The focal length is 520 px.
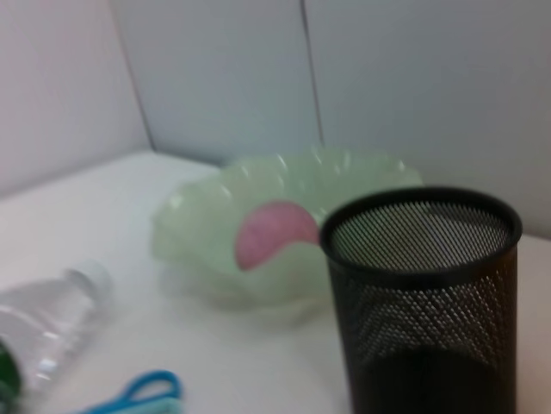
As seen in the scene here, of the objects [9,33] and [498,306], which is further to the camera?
[9,33]

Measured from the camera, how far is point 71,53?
0.77m

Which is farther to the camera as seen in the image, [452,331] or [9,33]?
[9,33]

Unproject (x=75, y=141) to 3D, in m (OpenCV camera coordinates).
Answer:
(-0.312, -0.101, 0.796)

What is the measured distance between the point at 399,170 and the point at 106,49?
1.815 feet

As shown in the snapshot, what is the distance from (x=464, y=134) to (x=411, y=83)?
62 mm

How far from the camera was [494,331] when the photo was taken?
21.1 cm

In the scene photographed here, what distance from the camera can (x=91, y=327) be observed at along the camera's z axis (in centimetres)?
39.0

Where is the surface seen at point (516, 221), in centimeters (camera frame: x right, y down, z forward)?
(9.5, 0.5, 21.2)

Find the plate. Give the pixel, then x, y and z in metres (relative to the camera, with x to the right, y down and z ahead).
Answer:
(199,232), at (-0.071, 0.021, 0.451)

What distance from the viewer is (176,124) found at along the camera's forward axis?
792 mm

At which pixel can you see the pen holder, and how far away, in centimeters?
[421, 293], 19.4 centimeters

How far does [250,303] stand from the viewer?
384 millimetres

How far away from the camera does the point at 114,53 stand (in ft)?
2.65

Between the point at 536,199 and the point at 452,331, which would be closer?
the point at 452,331

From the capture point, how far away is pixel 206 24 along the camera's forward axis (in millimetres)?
632

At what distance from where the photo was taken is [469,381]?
0.22 metres

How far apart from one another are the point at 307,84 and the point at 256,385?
1.082 ft

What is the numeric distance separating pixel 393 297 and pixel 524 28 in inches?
10.03
